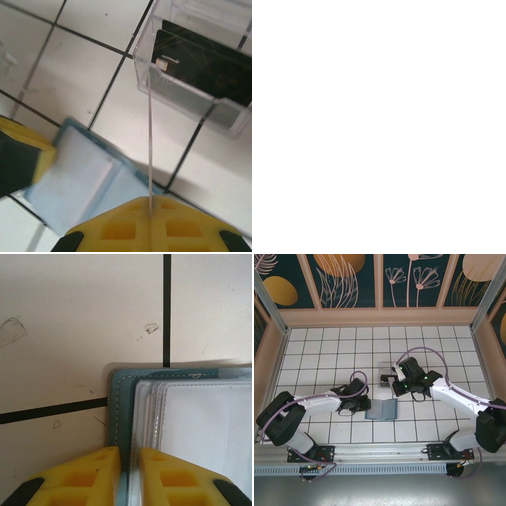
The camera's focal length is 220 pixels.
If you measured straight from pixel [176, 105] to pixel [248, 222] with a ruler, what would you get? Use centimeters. about 11.9cm
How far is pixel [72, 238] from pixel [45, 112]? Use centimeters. about 21.4cm
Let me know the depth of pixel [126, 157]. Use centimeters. about 21.8cm
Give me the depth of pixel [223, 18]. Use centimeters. about 19.4cm
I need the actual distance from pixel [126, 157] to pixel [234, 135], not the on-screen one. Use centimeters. about 10.2cm
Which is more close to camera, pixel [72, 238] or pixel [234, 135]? pixel [72, 238]
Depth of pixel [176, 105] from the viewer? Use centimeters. about 20.4cm
